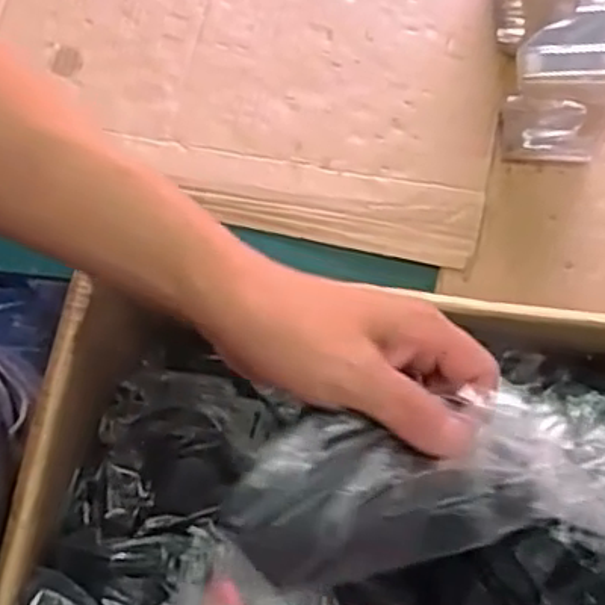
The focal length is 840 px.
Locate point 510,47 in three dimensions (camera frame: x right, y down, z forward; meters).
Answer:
(0.156, -0.191, 0.617)

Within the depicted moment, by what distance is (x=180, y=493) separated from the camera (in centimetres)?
50.8

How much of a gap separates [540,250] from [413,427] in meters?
0.311

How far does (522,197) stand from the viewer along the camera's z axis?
1.986 feet

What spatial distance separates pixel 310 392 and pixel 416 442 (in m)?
0.046

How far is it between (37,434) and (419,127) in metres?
0.349

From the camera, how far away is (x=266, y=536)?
0.321 meters

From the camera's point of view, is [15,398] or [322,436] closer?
[322,436]

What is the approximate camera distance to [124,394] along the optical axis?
56.1cm

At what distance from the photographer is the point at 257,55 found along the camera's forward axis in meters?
0.635

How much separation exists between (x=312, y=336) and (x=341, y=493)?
0.061 m

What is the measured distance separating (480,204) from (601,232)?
3.56 inches

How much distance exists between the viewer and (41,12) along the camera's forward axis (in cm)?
64.6

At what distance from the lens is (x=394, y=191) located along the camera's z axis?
60.7 centimetres

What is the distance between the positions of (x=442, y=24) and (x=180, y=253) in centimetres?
38.0

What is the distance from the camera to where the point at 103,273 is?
0.355 metres

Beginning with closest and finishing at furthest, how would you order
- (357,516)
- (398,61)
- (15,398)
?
(357,516) → (15,398) → (398,61)

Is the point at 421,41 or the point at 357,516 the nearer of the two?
the point at 357,516

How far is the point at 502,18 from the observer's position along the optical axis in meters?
0.620

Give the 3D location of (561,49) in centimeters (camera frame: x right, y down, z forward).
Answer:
(15.6, -15.2, 49.1)

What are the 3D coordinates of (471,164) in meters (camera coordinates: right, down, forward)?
(0.125, -0.102, 0.610)

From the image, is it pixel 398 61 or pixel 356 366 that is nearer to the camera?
pixel 356 366

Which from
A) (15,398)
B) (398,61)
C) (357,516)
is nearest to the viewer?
(357,516)
